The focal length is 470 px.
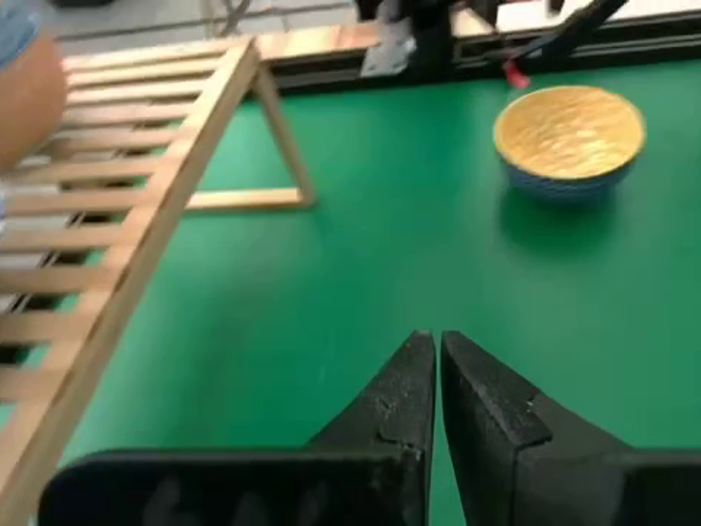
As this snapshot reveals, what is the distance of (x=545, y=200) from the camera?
0.417 metres

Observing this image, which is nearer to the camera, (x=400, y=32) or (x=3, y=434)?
(x=3, y=434)

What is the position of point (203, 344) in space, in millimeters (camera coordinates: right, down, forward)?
(-124, 69, 415)

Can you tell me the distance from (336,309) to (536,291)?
165 mm

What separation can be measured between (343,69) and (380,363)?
16.20 inches

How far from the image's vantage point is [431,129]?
1.688 feet

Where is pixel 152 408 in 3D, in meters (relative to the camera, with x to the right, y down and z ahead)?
(-0.157, 0.116, 0.390)

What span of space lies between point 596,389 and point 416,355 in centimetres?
28.1

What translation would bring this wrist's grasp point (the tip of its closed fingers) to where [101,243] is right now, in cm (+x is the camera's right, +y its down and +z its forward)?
(-14.6, -3.0, 14.4)

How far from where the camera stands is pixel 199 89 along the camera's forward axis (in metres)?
0.331

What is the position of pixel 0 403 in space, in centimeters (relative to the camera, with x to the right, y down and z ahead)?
(-14.2, 5.8, 20.5)

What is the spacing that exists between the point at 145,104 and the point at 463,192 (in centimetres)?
27.5

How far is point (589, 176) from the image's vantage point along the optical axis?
34.7 cm

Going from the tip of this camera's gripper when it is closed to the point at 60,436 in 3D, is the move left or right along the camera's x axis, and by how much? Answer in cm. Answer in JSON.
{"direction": "left", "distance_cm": 13.7}

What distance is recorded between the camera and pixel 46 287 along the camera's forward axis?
0.789ft

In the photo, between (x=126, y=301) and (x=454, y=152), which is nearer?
(x=126, y=301)

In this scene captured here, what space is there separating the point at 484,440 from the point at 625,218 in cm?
38.9

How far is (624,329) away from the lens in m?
0.329

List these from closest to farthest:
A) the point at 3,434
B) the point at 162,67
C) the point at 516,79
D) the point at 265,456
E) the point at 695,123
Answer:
the point at 265,456, the point at 3,434, the point at 162,67, the point at 695,123, the point at 516,79

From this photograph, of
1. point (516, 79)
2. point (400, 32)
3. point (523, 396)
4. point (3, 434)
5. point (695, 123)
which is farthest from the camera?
point (400, 32)

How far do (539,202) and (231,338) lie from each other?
0.976 ft

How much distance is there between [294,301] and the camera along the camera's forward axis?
0.418 m

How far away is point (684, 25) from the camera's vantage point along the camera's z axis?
0.506m

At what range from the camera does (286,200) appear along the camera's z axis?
0.485 meters

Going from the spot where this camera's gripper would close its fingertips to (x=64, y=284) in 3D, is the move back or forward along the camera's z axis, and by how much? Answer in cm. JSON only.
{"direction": "forward", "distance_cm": 13.1}

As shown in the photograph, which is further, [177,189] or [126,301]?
[177,189]

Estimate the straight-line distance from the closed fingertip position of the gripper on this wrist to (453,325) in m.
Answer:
0.268
